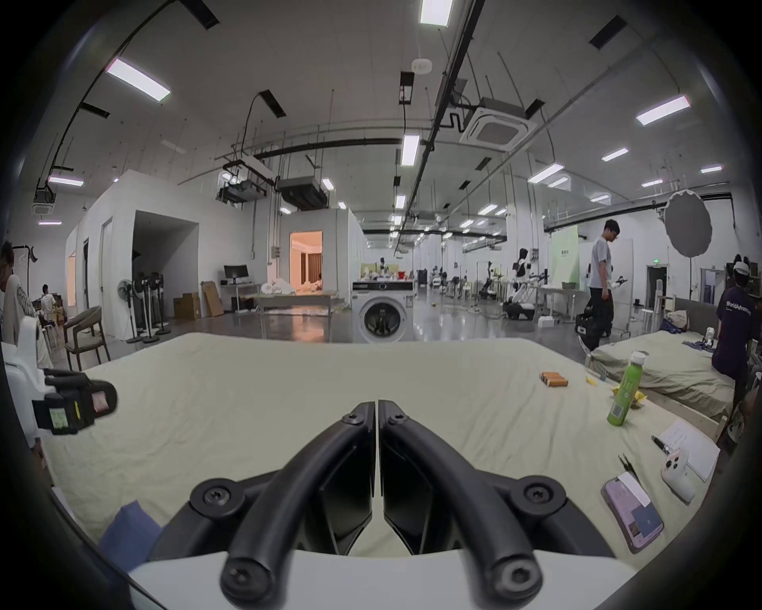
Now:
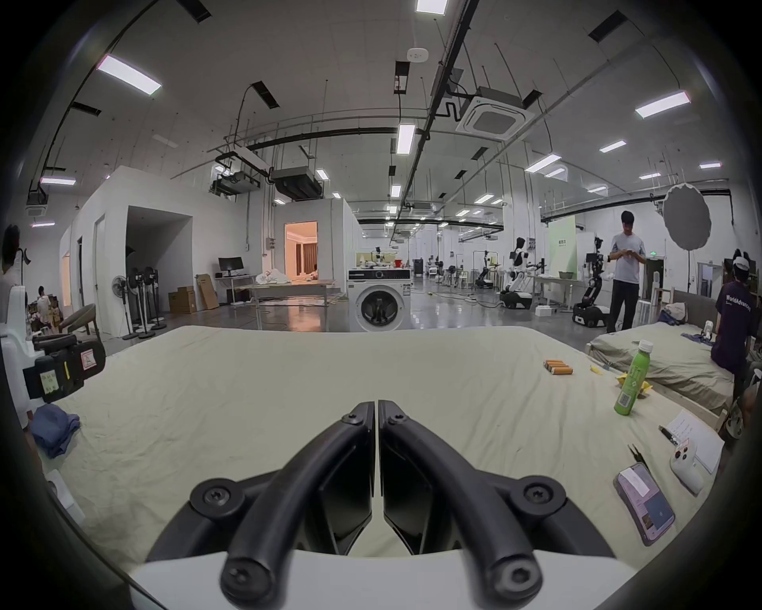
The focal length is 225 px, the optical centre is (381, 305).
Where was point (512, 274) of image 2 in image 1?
[515, 285]
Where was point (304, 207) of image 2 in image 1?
[310, 217]
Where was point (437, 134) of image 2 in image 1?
[442, 145]
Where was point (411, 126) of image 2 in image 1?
[415, 137]
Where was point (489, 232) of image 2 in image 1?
[493, 242]
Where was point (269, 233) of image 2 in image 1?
[275, 242]
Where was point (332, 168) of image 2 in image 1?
[337, 178]
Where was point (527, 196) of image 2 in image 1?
[530, 206]
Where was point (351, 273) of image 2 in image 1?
[355, 284]
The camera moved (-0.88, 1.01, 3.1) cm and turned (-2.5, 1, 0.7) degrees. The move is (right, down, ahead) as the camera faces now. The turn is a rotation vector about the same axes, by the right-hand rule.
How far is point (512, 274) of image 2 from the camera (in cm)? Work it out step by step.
Same point in image 1: (515, 285)
Lens distortion: too large to triangulate
Depth ≈ 441.3 cm
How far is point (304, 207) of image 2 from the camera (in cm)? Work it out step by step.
Same point in image 1: (310, 217)
Lens distortion: too large to triangulate
Depth ≈ 648.5 cm
